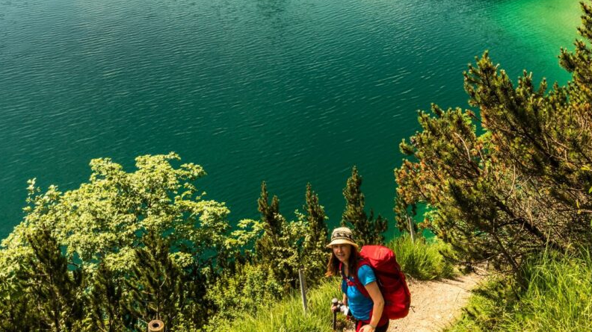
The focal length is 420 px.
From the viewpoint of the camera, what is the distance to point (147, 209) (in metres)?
16.9

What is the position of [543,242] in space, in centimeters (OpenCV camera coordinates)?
(327, 101, 552)

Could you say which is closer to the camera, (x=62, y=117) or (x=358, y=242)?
(x=358, y=242)

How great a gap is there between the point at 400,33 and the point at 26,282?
39.0 meters

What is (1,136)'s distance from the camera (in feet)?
97.0

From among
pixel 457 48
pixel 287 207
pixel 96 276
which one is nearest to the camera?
pixel 96 276

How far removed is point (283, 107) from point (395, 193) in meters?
12.3

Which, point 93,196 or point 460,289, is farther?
point 93,196

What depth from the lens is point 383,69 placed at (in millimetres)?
35941

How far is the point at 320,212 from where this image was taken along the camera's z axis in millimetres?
14853

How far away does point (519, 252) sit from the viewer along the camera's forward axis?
5.66 m

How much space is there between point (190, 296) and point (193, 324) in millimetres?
3290

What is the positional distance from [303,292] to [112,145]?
24764 millimetres

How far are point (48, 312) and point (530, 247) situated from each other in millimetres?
8325

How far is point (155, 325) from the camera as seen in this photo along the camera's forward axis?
381cm

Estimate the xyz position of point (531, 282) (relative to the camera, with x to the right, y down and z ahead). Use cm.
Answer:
(261, 129, 463)

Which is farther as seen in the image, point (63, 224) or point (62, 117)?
point (62, 117)

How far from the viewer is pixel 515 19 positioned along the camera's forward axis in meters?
43.5

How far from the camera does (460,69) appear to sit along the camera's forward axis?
34.2 m

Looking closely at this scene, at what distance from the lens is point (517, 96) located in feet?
17.5

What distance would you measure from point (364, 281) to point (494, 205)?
228 cm

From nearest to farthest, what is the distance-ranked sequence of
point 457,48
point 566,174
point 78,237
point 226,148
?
1. point 566,174
2. point 78,237
3. point 226,148
4. point 457,48

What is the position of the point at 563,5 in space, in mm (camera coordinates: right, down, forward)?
(29249, -17539, 45234)
